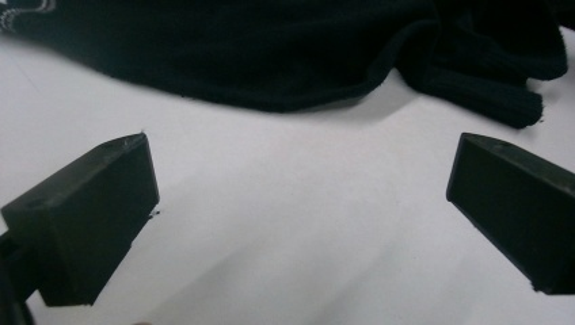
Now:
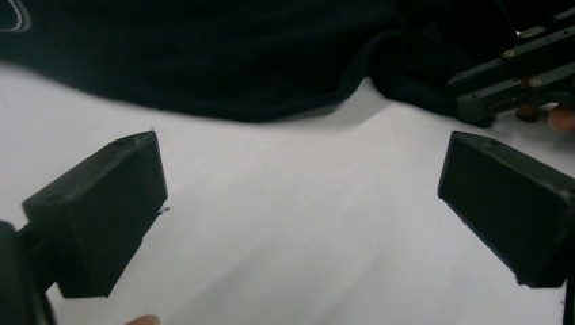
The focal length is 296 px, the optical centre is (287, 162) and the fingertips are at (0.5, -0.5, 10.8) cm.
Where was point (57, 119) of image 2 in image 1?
[81, 103]
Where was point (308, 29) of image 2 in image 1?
[337, 17]
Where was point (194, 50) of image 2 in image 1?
[217, 36]
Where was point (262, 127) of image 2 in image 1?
[284, 118]
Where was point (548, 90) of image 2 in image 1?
out of view
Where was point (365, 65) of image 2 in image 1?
[394, 57]
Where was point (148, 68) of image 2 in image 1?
[170, 52]
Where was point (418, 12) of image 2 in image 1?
[453, 3]
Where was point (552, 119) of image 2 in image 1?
out of view
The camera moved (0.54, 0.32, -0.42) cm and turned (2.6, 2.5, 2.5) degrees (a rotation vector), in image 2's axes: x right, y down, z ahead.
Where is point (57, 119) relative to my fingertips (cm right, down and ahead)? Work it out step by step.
In image 1: (81, 103)
Lens distortion: small
With the camera's turn undone = (81, 103) rotated by (-2.6, -2.5, -2.5) degrees = (61, 125)
Disparity in y = 125 − 119 = 6 px, too small to triangulate
Estimated depth ≈ 16.3 cm
Right of the camera ≈ -12.9 cm
Down from the camera ≈ -2.4 cm
From the fingertips = (right, down, depth) − fingertips = (-12.9, -2.4, 16.3) − (0.5, -0.5, 10.8) = (-13.4, -1.9, 5.5) cm
Between the fingers? no
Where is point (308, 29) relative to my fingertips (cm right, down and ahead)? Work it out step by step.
In image 1: (337, 17)
Lens distortion: small
With the camera's turn undone = (337, 17) rotated by (-2.6, -2.5, -2.5) degrees = (317, 32)
Disparity in x = 317 − 308 = 9 px, too small to triangulate
Estimated depth ≈ 21.1 cm
Right of the camera = (x − centre x) × depth ÷ focal length = (308 − 287) × 21.1 ÷ 296 = 1.5 cm
Down from the camera = (y − centre y) × depth ÷ focal length = (29 − 162) × 21.1 ÷ 296 = -9.5 cm
From the fingertips = (right, down, depth) − fingertips = (1.5, -9.5, 21.1) − (0.5, -0.5, 10.8) = (1.0, -9.0, 10.3) cm
Between the fingers? no
